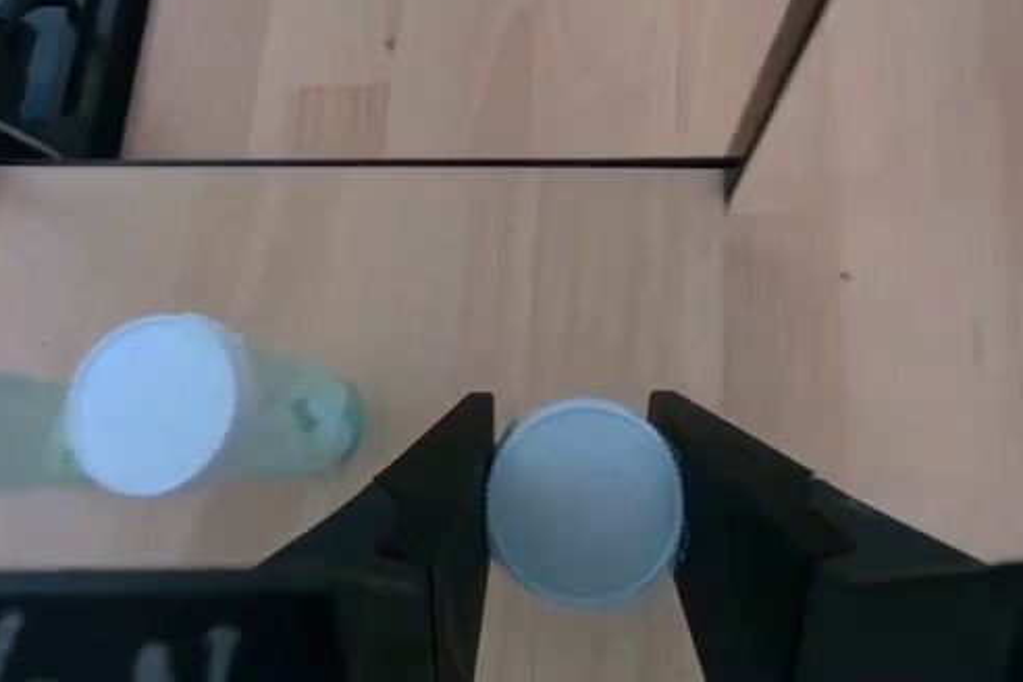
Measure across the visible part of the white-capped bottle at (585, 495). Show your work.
Actual size: about 2.6 cm
Edges: (585, 398), (585, 608)
Apparent size = 608 - 398 = 210 px
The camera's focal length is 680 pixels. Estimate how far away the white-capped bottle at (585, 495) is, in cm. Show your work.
Depth = focal length * actual size / apparent size = 680 * 2.6 / 210 = 8.4 cm
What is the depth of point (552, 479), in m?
0.09
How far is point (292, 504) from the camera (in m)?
0.15
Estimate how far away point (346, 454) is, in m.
0.15
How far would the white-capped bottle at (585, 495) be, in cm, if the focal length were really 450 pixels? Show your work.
Depth = focal length * actual size / apparent size = 450 * 2.6 / 210 = 5.6 cm
